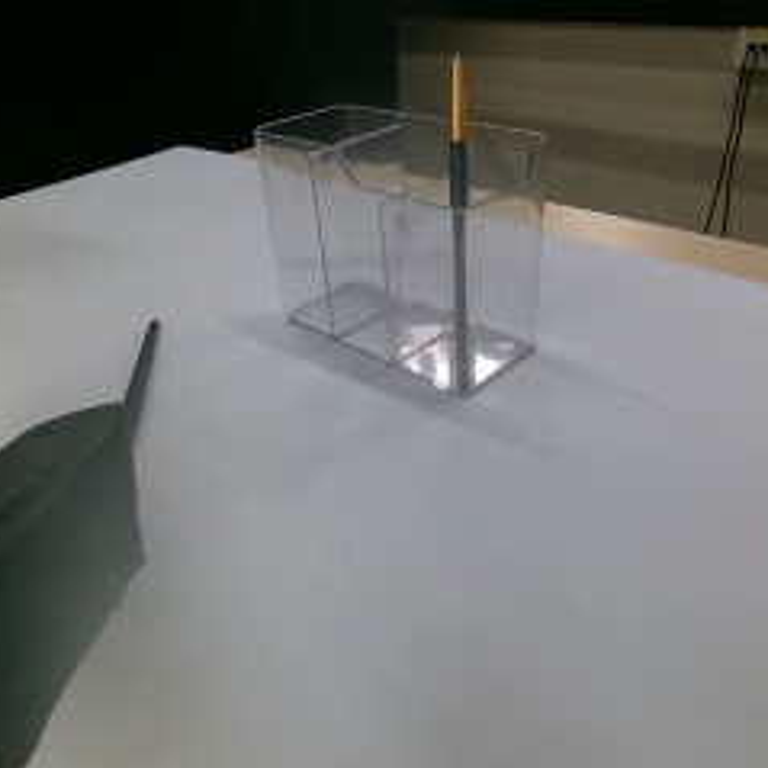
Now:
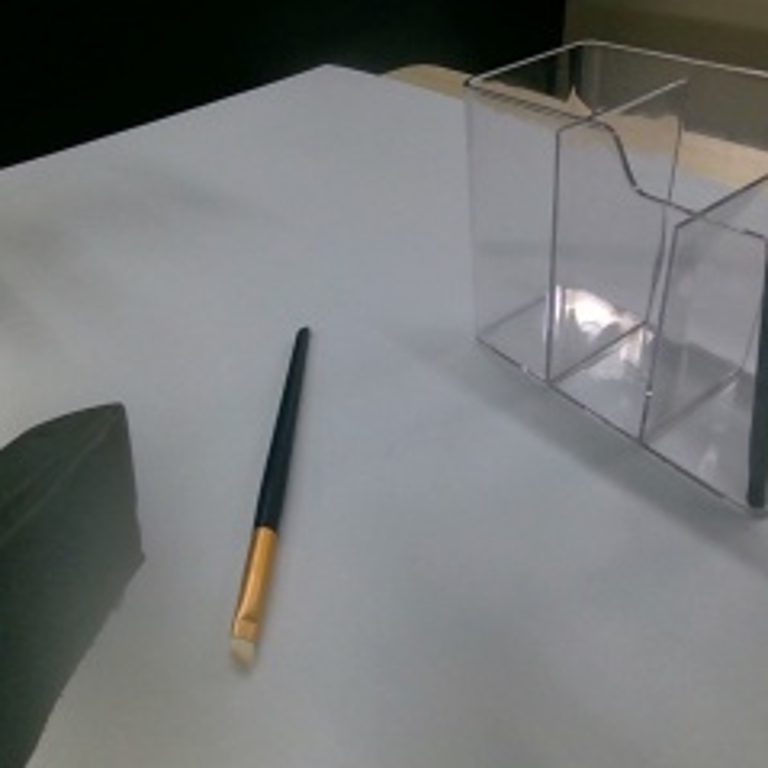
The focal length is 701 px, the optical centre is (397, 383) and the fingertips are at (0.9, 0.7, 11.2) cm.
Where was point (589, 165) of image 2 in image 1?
[332, 177]
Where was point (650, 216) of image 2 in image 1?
[372, 206]
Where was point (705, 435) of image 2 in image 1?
[433, 354]
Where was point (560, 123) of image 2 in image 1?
[311, 152]
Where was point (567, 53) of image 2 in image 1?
[327, 115]
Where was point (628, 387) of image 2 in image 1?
[387, 333]
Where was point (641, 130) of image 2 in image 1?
[374, 173]
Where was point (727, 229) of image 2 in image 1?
[418, 203]
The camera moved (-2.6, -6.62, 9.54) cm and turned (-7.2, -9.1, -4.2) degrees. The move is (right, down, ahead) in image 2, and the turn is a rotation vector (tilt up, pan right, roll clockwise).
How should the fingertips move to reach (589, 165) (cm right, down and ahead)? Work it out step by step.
In image 1: (332, 177)
Lens distortion: small
Corrected for the turn = (332, 177) rotated by (7.2, 9.1, 4.2) degrees = (463, 77)
Shift in x = 463 - 589 = -126 px
Pixels from centre = 463 - 397 = 66 px
Depth = (focal length * move right - pixels from centre * move ahead) / shift = (701 * (-2.6) - 66 * 9.54) / (-126) = (-1822.6 - 629.64) / (-126) = -2452.24 / (-126) = 19.5 cm
Right of the camera = (x - centre x) * depth / focal length = (589 - 397) * 19.5 / 701 = 5.3 cm
Down from the camera = (y - centre y) * depth / focal length = (165 - 383) * 19.5 / 701 = -6.1 cm
From the fingertips = (right, down, depth) - fingertips = (5.3, -6.1, 19.5) - (0.9, 0.7, 11.2) = (4.4, -6.8, 8.3) cm
Between the fingers? no
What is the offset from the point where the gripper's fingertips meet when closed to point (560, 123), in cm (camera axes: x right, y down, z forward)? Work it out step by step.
In image 1: (311, 152)
Lens distortion: small
Corrected for the turn = (311, 152) rotated by (7.2, 9.1, 4.2) degrees = (443, 49)
Shift in x = 443 - 560 = -117 px
Pixels from centre = 443 - 397 = 46 px
Depth = (focal length * move right - pixels from centre * move ahead) / shift = (701 * (-2.6) - 46 * 9.54) / (-117) = (-1822.6 - 438.84) / (-117) = -2261.44 / (-117) = 19.3 cm
Right of the camera = (x - centre x) * depth / focal length = (560 - 397) * 19.3 / 701 = 4.5 cm
Down from the camera = (y - centre y) * depth / focal length = (123 - 383) * 19.3 / 701 = -7.2 cm
From the fingertips = (right, down, depth) - fingertips = (4.5, -7.2, 19.3) - (0.9, 0.7, 11.2) = (3.6, -7.9, 8.1) cm
Between the fingers? no
